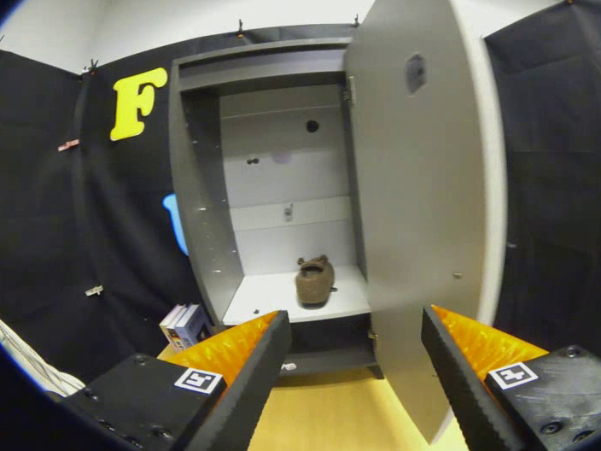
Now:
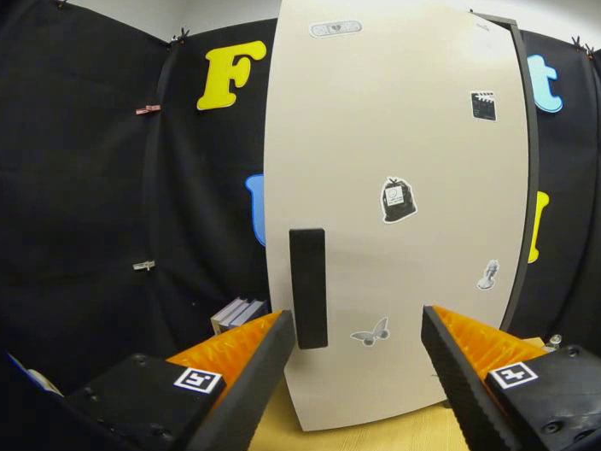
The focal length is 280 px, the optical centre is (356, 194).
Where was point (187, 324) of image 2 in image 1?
[144, 337]
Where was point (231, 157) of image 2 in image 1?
[147, 181]
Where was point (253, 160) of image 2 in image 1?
[165, 181]
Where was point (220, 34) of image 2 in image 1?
[127, 63]
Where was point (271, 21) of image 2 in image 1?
[173, 46]
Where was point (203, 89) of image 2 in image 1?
[114, 120]
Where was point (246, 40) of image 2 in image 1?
[149, 68]
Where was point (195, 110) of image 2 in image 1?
[110, 141]
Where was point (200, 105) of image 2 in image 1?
[113, 136]
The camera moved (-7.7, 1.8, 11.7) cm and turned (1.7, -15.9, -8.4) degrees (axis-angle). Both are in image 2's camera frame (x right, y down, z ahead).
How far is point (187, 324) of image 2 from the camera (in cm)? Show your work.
In image 1: (144, 337)
Lens distortion: too large to triangulate
Estimated depth ≈ 87.8 cm
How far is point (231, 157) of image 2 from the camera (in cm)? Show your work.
In image 1: (147, 181)
Lens distortion: too large to triangulate
Estimated depth ≈ 85.3 cm
